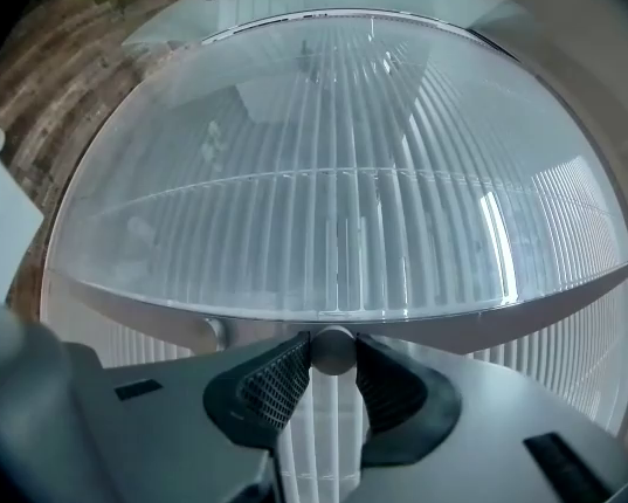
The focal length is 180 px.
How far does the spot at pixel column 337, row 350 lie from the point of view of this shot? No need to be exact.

It's about 0.11 m away.

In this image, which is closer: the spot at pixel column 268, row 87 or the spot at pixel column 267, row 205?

The spot at pixel column 267, row 205 is the nearer one.

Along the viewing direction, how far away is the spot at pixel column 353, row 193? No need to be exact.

Its depth is about 0.16 m.

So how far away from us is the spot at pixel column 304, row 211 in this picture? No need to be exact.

0.16 m or so.

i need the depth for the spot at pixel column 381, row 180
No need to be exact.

Approximately 0.16 m.

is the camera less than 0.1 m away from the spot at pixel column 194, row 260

No.

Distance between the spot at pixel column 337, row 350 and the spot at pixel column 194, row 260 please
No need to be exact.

roughly 0.16 m

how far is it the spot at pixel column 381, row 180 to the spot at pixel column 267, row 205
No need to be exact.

Looks like 0.12 m.

